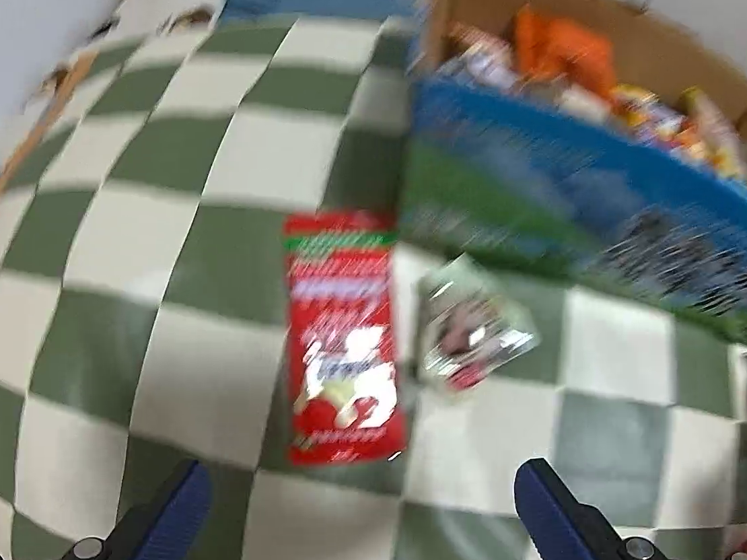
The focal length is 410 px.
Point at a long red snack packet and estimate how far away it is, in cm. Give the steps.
Position in the image: (341, 340)
Edge pixels: (288, 338), (394, 336)
Apparent span = √((394 - 288)² + (338 - 336)²) = 106 px
True span ≈ 5.4 cm
Depth = focal length × true span / apparent span = 410 × 5.4 / 106 = 20.9 cm
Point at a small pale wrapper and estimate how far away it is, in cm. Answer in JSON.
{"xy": [469, 327], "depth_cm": 19.7}
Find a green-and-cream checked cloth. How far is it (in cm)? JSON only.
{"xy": [102, 307], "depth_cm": 21.2}
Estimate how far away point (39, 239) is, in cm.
22.3
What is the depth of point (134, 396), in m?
0.199
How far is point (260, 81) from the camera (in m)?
0.263
